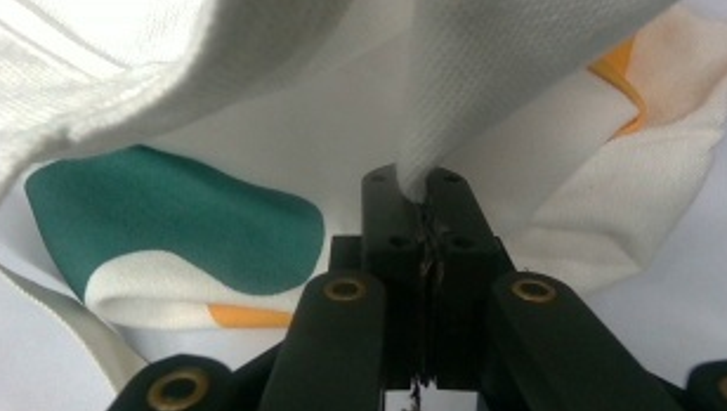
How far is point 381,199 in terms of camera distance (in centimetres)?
9.8

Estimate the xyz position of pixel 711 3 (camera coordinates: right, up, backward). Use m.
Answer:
(0.139, 0.081, -0.202)

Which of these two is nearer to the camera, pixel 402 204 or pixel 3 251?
pixel 402 204

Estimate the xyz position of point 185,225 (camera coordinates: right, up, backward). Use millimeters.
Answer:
(-58, -6, -166)

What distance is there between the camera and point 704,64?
17.2 centimetres

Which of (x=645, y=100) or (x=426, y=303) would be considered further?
(x=645, y=100)

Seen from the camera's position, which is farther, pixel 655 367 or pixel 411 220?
pixel 655 367

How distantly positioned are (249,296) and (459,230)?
9.7 cm

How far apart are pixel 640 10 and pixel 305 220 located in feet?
0.361

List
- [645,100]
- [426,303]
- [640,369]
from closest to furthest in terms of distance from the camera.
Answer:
1. [640,369]
2. [426,303]
3. [645,100]

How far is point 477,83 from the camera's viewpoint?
0.300 ft

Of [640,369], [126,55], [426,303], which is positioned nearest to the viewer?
[640,369]

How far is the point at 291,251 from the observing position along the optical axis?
16.3 centimetres

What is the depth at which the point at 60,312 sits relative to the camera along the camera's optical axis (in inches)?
6.83

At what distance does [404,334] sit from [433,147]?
0.038 m

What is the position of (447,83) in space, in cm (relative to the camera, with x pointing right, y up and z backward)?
(1.5, 2.2, -9.1)

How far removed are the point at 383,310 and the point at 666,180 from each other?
121 mm

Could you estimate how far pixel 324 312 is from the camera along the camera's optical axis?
6.8 centimetres

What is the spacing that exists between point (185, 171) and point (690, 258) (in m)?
0.165

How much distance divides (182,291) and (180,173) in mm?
38

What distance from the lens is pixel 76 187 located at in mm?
170

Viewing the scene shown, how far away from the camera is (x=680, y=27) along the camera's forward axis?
0.585 ft

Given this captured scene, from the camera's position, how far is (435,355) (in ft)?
0.270
